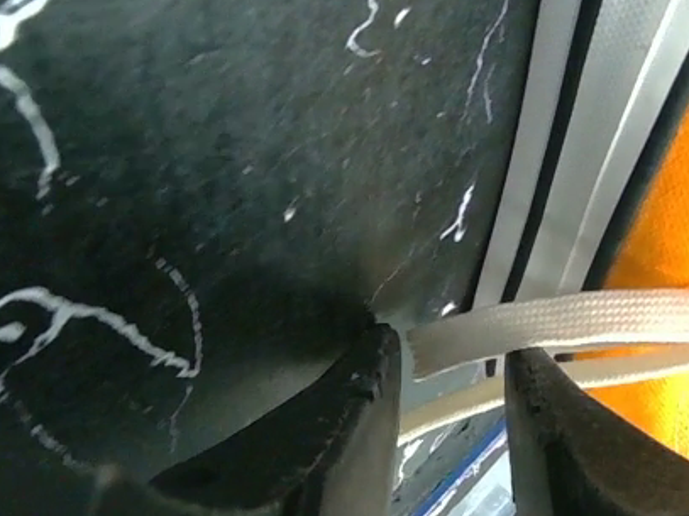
Does the point at x=605, y=455 or the point at x=669, y=256 sit farther from the camera?
[A] the point at x=605, y=455
[B] the point at x=669, y=256
Answer: [B] the point at x=669, y=256
Please verify whether the lens is less than 0.04 m from the point at x=435, y=4.
[A] No
[B] Yes
Answer: [A] No
The point at x=51, y=366 is how far from the camera?
[A] 0.052 m
[B] 0.137 m
[C] 0.084 m
Answer: [C] 0.084 m
which is deeper the point at x=322, y=154 or the point at x=517, y=352
[A] the point at x=322, y=154
[B] the point at x=517, y=352
Answer: [B] the point at x=517, y=352
depth from camera for the point at x=105, y=105
[A] 0.034 m
[B] 0.068 m
Answer: [B] 0.068 m
How far would I have to move to get from the point at x=322, y=154 to the point at x=605, y=455 in a straight line?
[A] 0.147 m
[B] 0.030 m
[C] 0.051 m
[D] 0.087 m
Answer: [C] 0.051 m
